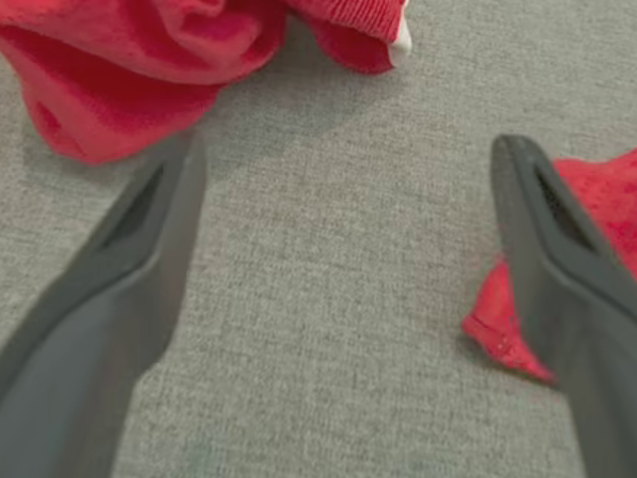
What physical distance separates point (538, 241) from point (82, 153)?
0.459 ft

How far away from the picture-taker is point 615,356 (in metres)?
0.072

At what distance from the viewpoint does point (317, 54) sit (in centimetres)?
24.2

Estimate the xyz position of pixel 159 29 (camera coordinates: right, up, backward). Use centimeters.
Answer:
(-3.7, 4.9, -16.3)

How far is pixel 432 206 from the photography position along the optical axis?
212 millimetres

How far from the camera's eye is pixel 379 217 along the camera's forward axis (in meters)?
0.207

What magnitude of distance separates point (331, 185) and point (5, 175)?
0.092 meters

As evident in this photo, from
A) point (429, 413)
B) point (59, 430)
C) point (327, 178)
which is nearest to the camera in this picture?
point (59, 430)

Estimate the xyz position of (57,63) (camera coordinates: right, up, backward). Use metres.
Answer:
(-0.062, 0.042, -0.167)

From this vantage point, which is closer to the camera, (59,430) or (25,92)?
(59,430)

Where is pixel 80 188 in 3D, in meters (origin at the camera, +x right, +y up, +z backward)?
(-0.066, 0.014, -0.199)

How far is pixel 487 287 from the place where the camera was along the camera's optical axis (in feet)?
0.596

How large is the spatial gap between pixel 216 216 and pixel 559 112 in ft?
0.413

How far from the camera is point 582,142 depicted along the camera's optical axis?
9.32 inches

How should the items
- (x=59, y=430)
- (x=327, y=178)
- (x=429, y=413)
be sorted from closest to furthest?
(x=59, y=430) → (x=429, y=413) → (x=327, y=178)

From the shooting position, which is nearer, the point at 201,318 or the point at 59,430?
the point at 59,430

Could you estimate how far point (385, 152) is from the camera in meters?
0.221

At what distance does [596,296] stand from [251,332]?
117 mm

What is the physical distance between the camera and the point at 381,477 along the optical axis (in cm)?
17.1

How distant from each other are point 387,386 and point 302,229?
4.8 centimetres

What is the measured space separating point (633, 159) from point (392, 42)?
3.24 inches

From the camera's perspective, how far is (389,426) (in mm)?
177
